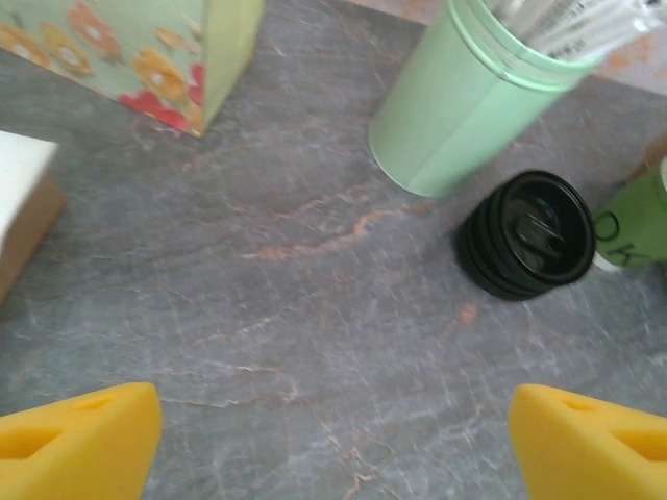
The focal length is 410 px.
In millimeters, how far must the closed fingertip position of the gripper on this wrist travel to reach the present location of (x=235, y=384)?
187

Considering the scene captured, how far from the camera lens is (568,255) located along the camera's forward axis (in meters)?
0.311

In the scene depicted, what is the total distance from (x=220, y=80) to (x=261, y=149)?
0.061 meters

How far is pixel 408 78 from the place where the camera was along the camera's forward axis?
1.021 feet

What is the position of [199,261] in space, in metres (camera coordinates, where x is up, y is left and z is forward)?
(-0.008, 0.090, 0.287)

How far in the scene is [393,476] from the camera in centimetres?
26.8

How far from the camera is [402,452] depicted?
27.6 cm

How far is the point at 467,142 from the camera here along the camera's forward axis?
301mm

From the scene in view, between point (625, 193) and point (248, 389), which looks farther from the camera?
point (625, 193)

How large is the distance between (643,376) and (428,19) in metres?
0.429

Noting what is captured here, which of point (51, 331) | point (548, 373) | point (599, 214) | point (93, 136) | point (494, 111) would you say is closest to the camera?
point (51, 331)

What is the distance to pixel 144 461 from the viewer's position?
88 mm

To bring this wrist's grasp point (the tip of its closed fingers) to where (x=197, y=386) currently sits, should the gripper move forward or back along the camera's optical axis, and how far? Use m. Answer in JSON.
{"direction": "forward", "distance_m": 0.162}

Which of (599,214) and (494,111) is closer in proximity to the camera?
(494,111)

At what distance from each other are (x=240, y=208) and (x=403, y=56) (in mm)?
263

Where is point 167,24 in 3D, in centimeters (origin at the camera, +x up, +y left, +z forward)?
(13.5, 9.6, 24.2)

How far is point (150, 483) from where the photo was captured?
23.0cm

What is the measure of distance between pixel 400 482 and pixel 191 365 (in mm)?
157

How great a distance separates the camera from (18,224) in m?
0.225

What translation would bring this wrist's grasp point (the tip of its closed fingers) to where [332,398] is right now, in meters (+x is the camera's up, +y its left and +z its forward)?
(-0.065, -0.002, 0.183)

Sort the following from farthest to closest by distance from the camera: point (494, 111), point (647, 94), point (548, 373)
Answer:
point (647, 94) > point (548, 373) > point (494, 111)

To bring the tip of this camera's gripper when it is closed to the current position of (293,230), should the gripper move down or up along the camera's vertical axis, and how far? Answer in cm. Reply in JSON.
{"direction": "up", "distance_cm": 5.0}

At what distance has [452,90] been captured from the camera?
10.76 inches

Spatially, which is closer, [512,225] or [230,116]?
[512,225]

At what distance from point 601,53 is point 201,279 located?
284 mm

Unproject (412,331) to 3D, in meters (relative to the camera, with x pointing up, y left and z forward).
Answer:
(-0.062, -0.064, 0.313)

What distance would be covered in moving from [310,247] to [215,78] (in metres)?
0.139
